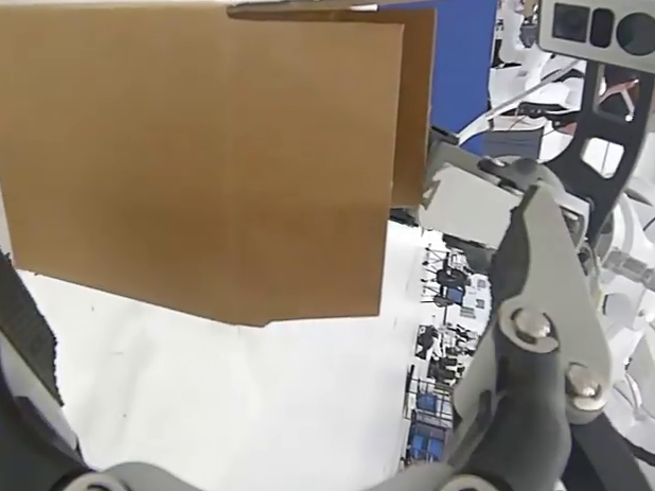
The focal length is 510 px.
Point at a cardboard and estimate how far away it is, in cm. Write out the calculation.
Position in the image: (217, 161)
Endpoints: (247, 3), (265, 323)
Apparent size = sqrt((265 - 247)**2 + (323 - 3)**2) = 321 px
Physical size ~ 7.6 cm
Depth = focal length * physical size / apparent size = 510 * 7.6 / 321 = 12.1 cm
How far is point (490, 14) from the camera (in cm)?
101.8
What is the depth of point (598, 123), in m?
0.253
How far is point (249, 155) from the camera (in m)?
0.116
